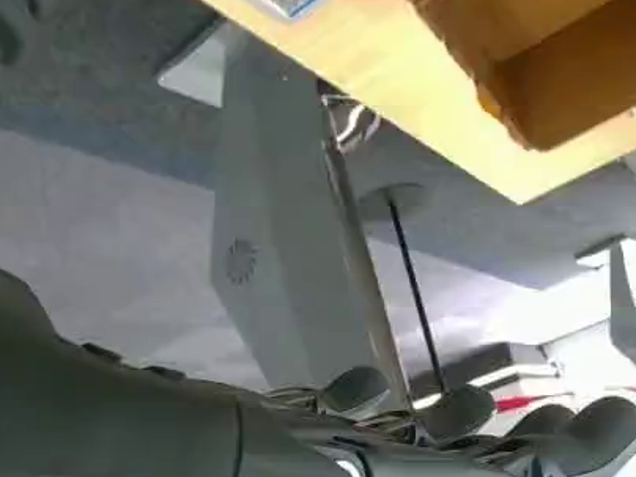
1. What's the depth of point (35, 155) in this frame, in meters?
1.842
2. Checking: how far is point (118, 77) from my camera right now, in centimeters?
163.1
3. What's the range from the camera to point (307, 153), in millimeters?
1461
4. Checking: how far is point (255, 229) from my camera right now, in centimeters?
140.2
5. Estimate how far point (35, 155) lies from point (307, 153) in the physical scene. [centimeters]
77.2
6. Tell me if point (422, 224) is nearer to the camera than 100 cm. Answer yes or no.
No.
